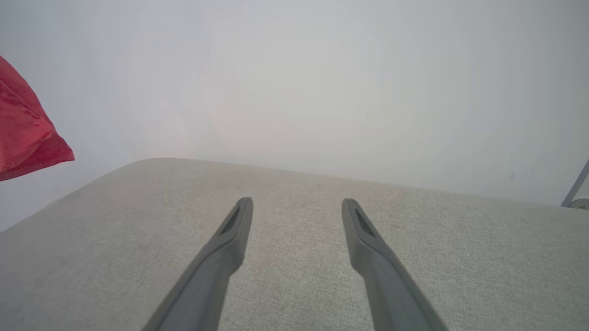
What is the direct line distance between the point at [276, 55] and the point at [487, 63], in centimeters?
I get 38.1 centimeters.

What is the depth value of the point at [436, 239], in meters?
It's roughly 0.255 meters from the lens.

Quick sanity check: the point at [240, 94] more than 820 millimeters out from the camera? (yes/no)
no

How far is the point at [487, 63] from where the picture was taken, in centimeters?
It's 36.8 centimeters away.

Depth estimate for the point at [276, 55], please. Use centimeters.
Approximately 48.7 centimeters.

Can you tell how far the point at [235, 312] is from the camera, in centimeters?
Roughly 20.7 centimeters from the viewpoint.

